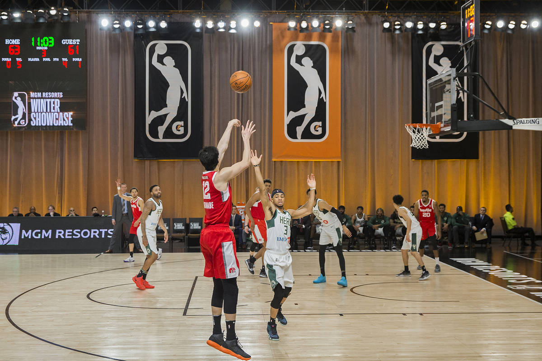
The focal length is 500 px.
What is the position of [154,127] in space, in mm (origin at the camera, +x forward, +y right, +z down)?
(16578, -3824, -1745)

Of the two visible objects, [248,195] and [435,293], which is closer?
[435,293]

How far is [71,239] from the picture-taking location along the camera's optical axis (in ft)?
45.6

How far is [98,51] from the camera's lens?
17.1 meters

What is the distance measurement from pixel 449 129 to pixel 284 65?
8.07 m

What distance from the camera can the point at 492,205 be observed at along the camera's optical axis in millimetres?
17531

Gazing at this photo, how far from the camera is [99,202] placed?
17062mm

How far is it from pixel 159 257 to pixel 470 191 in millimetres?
11033

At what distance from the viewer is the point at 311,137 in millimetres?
16812

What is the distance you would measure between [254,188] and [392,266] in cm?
710

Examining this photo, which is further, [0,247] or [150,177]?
[150,177]

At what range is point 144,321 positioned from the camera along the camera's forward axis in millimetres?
6359

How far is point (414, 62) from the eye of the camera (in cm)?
1709

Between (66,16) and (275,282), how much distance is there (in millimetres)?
13721

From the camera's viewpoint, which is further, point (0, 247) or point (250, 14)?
point (250, 14)

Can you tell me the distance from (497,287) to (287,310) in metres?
4.07

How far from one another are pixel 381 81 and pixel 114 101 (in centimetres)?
919

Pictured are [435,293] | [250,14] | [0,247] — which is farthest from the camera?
[250,14]

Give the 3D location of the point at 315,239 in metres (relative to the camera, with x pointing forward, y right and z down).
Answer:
(15.84, 1.38, 1.85)

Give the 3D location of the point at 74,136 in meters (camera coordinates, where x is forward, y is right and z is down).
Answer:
(17.06, -6.64, -1.49)

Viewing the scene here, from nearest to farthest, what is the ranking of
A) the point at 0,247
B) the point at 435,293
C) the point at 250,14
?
1. the point at 435,293
2. the point at 0,247
3. the point at 250,14

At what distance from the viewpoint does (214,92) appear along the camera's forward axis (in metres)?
17.1

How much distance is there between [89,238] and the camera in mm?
13953
